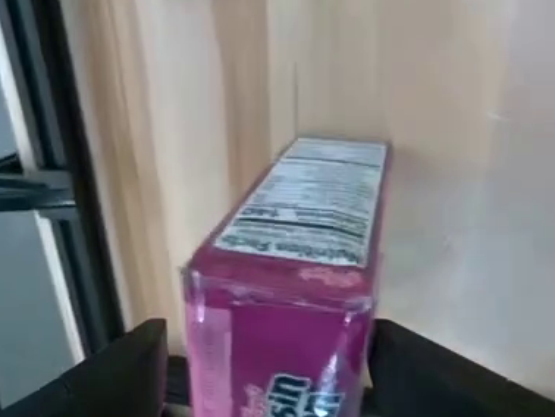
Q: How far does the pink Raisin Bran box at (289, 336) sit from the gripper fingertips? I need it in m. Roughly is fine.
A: 0.02
